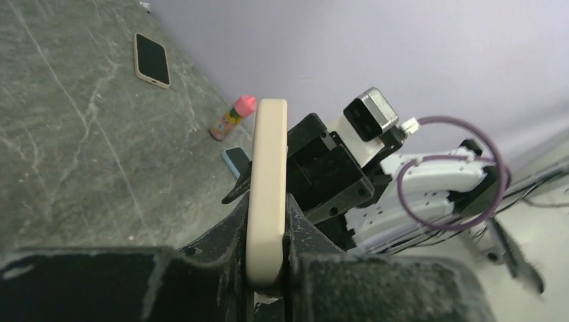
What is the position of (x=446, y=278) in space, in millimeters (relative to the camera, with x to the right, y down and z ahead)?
(19, 14, 34)

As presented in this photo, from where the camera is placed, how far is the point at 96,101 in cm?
49.3

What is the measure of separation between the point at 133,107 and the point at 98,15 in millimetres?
256

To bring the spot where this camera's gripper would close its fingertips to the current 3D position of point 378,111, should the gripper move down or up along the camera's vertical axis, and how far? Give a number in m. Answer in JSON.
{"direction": "up", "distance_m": 0.065}

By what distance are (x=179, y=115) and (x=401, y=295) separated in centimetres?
66.0

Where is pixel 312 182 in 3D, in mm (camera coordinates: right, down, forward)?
(30, 20, 304)

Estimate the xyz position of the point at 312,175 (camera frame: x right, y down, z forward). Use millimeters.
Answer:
(30, 13, 304)

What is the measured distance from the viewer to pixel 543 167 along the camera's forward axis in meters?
0.712

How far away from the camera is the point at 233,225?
97 mm

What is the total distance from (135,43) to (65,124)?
30.5 centimetres

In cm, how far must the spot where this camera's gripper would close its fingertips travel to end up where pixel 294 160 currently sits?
15.2

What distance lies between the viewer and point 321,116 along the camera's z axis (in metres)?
0.814

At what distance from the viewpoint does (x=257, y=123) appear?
112 millimetres

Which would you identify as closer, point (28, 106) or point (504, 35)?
point (28, 106)

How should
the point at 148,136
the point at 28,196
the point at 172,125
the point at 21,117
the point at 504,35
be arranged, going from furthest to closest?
1. the point at 504,35
2. the point at 172,125
3. the point at 148,136
4. the point at 21,117
5. the point at 28,196

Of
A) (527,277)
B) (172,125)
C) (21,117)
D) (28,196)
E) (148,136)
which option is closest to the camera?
(28,196)

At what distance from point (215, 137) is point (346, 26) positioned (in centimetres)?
42.1

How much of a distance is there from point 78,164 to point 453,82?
30.91 inches

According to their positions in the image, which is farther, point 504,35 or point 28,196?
point 504,35

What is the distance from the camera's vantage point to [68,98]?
455mm

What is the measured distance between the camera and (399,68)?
0.716 m

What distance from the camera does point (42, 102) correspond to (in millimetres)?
421

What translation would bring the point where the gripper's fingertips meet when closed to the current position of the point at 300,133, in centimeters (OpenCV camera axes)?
(2.2, -4.6, 13.6)

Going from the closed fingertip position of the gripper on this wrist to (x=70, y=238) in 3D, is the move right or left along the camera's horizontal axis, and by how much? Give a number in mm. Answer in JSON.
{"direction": "left", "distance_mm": 254}

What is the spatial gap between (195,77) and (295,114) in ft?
0.952

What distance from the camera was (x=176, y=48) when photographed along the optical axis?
2.564ft

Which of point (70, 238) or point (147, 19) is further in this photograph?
point (147, 19)
